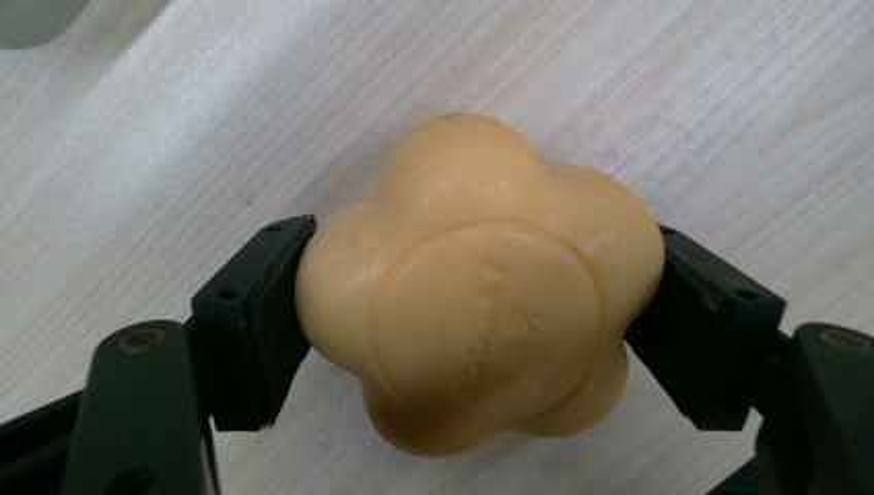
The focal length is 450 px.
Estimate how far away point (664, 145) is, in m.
0.111
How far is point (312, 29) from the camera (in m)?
0.104
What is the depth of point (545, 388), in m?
0.075
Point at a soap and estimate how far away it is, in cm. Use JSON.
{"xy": [477, 279], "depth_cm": 6.9}
